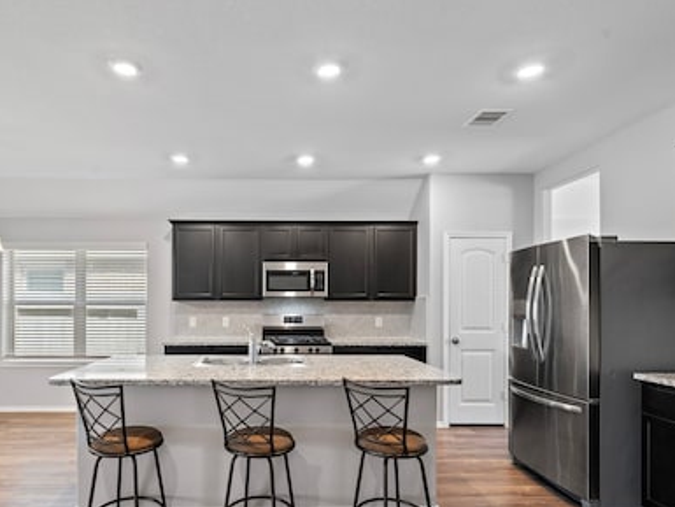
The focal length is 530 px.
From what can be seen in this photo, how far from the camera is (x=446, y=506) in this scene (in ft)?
11.4

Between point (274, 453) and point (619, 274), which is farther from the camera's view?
point (619, 274)

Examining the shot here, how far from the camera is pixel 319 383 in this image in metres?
2.93

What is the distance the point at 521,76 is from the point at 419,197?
9.28 feet

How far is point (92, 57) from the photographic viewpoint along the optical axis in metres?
2.90

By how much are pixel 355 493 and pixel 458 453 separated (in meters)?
1.82

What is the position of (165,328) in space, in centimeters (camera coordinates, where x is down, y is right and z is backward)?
(92, -211, -618)

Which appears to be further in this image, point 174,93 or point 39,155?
point 39,155

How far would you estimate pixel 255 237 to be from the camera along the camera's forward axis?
6.13 metres

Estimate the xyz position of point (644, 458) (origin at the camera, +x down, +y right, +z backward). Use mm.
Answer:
(1292, 1894, -3418)

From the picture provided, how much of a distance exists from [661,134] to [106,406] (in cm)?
430

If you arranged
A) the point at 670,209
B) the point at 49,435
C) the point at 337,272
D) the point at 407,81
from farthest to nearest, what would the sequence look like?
the point at 337,272, the point at 49,435, the point at 670,209, the point at 407,81

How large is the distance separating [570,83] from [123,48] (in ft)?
8.83

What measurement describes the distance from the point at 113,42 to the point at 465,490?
366 centimetres

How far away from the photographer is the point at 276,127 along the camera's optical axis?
418 centimetres

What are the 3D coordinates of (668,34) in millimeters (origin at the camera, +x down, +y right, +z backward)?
(-1101, 1669, -3019)

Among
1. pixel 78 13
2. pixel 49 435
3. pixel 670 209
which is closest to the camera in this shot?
pixel 78 13

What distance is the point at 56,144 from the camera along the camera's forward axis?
443 cm

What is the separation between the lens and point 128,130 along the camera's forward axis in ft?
13.6

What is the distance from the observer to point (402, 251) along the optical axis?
20.8 ft

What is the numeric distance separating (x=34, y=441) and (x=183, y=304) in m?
2.23

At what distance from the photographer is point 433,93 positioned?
3642 millimetres

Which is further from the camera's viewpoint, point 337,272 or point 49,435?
point 337,272
